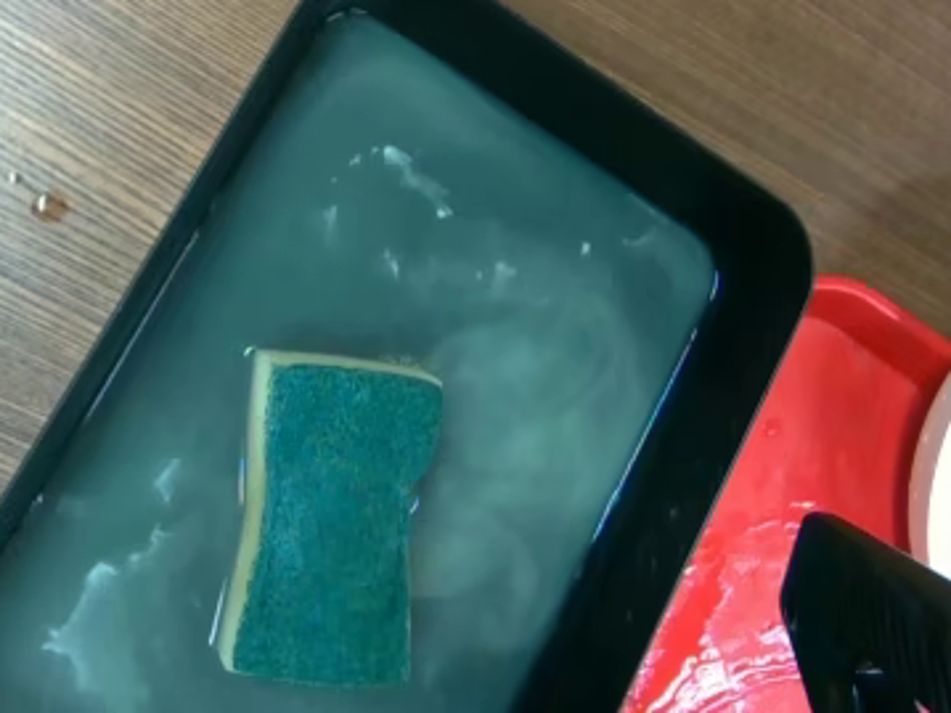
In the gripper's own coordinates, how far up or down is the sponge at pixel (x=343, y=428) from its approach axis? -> Down: 81 mm
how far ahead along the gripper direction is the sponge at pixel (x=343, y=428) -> About 131 mm
